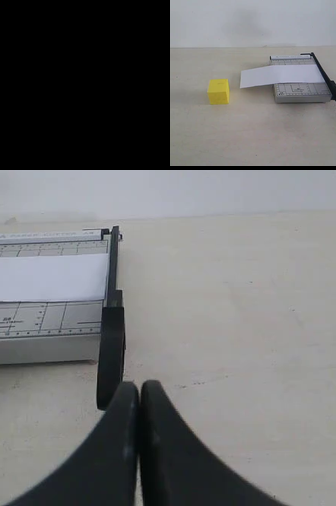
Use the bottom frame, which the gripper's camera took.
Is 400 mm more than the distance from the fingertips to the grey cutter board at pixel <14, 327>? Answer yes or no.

yes

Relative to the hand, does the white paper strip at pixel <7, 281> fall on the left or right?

left

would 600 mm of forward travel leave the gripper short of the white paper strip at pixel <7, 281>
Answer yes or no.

no

